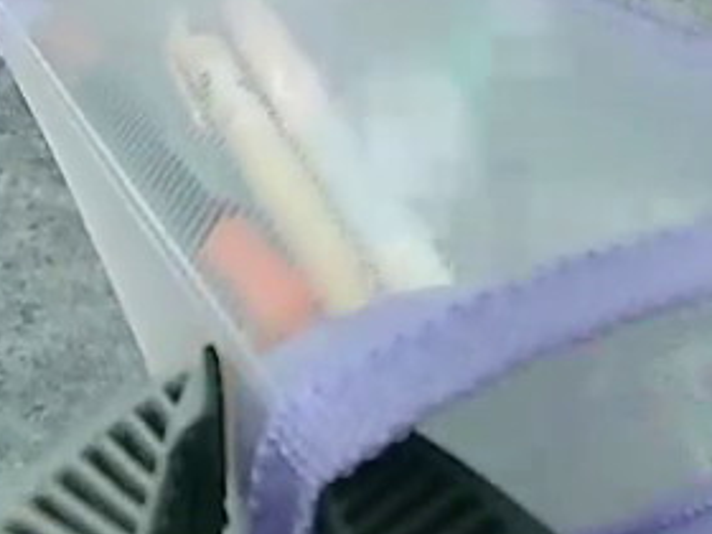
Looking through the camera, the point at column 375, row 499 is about 109 millimetres away.
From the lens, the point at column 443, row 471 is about 112 millimetres away.
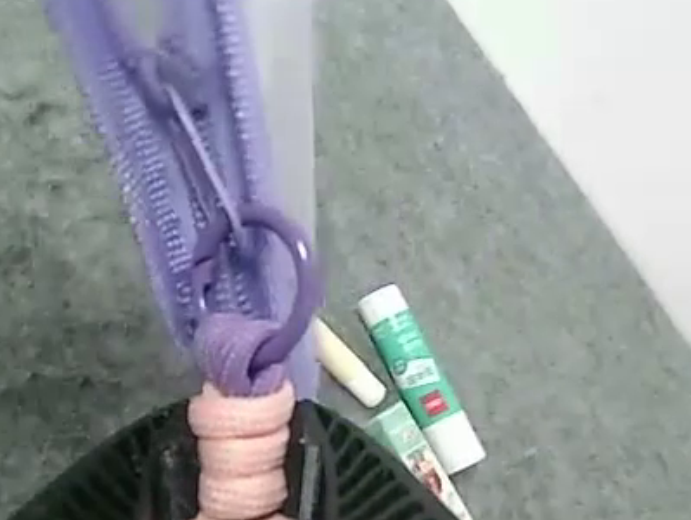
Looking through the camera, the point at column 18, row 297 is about 259 millimetres away.
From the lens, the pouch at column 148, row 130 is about 129 millimetres away.
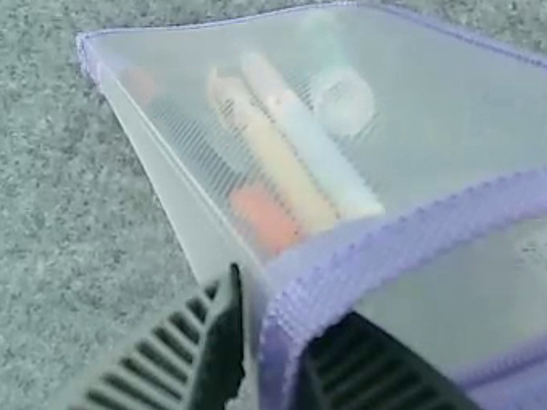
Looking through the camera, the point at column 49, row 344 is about 272 millimetres away.
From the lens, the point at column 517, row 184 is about 118 millimetres away.
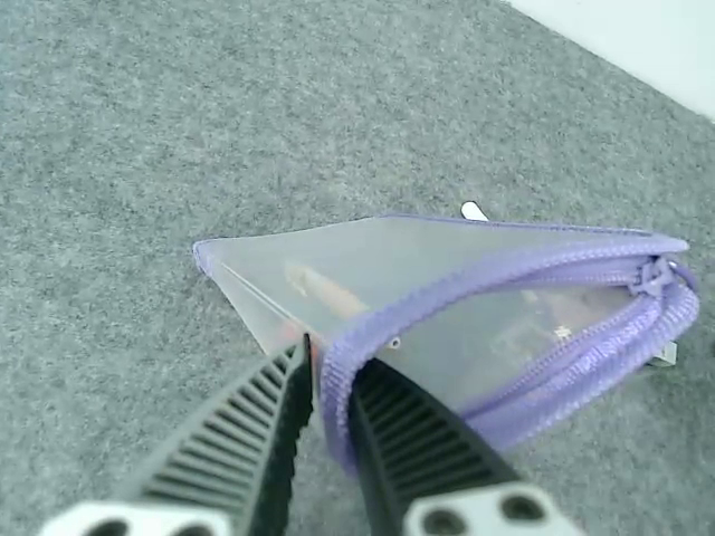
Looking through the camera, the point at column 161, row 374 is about 267 millimetres away.
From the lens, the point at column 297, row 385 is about 117 millimetres away.
